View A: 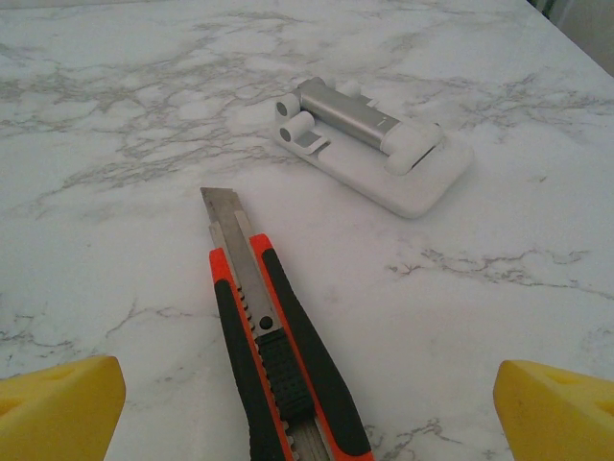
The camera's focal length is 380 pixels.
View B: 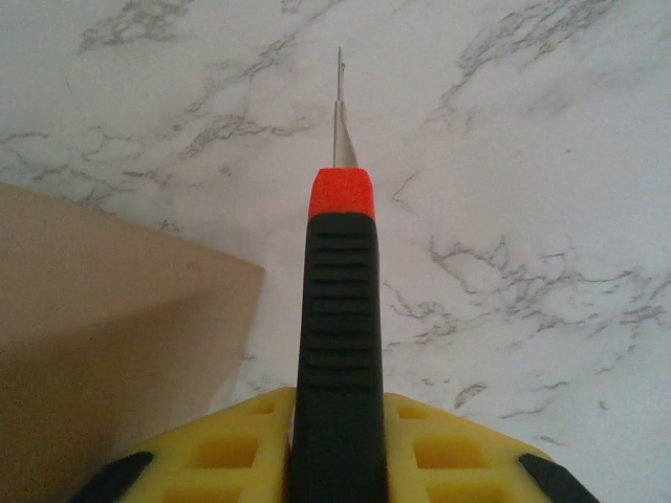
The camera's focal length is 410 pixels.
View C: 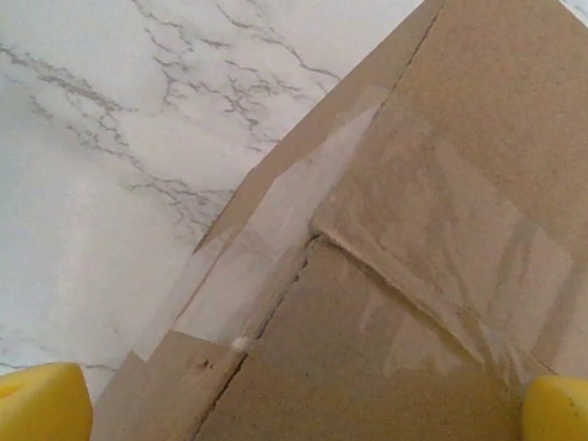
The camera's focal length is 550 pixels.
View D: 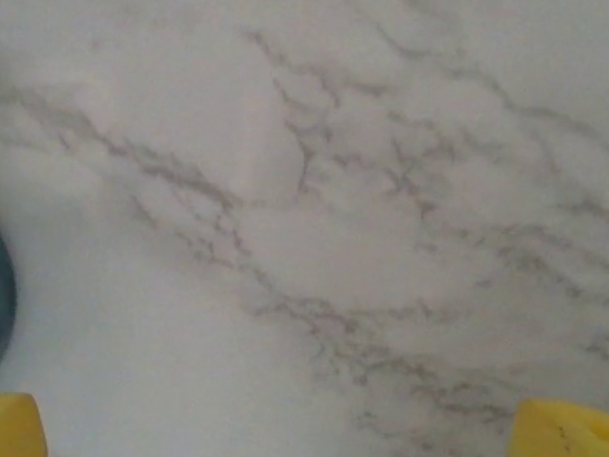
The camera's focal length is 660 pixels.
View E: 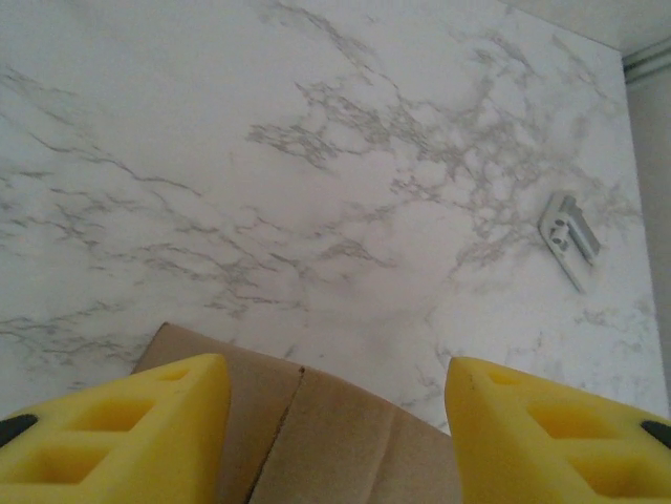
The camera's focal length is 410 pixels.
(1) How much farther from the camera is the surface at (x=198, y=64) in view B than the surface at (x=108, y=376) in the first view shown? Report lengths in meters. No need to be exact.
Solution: 0.11 meters
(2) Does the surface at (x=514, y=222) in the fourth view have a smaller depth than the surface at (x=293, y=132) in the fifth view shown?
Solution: yes
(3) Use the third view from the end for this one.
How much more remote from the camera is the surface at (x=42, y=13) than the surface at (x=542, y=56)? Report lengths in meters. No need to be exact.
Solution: roughly 0.13 meters
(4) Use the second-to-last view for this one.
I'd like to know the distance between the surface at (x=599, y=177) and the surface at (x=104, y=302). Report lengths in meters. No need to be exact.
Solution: roughly 0.16 meters
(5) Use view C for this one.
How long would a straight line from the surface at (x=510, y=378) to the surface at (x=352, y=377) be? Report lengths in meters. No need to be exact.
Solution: roughly 0.03 meters
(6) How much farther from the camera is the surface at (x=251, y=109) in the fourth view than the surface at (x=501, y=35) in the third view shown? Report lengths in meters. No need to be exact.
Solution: 0.11 meters
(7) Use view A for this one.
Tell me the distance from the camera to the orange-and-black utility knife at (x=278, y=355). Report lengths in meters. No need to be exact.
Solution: roughly 0.14 meters
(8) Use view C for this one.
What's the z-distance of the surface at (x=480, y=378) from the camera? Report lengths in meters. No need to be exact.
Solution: roughly 0.09 meters
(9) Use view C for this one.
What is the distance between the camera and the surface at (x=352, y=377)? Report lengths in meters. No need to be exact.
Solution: roughly 0.08 meters
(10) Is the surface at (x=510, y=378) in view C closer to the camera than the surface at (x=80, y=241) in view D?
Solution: yes
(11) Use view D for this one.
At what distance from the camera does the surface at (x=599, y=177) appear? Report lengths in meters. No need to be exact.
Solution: roughly 0.21 meters
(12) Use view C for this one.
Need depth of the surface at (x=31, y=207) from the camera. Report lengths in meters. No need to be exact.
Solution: roughly 0.22 meters
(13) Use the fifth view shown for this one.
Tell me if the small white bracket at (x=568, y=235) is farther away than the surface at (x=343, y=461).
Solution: yes
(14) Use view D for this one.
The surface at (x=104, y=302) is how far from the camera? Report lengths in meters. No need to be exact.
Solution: roughly 0.21 meters
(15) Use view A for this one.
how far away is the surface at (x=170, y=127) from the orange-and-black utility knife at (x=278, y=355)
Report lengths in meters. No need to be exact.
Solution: roughly 0.18 meters
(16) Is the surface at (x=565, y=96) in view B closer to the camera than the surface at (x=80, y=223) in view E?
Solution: yes
